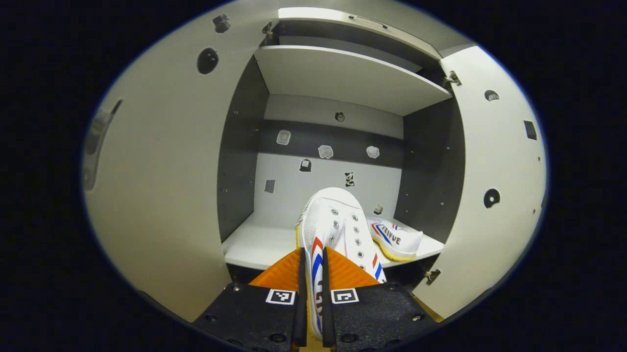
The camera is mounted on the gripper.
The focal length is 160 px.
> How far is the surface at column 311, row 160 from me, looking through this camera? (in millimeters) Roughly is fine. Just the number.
458
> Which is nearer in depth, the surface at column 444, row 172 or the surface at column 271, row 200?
surface at column 444, row 172
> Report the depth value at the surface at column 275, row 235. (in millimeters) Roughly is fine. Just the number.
324
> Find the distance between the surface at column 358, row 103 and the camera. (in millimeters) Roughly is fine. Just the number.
446
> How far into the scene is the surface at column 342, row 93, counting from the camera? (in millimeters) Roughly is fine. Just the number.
392
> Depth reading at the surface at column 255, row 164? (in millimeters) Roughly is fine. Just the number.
436
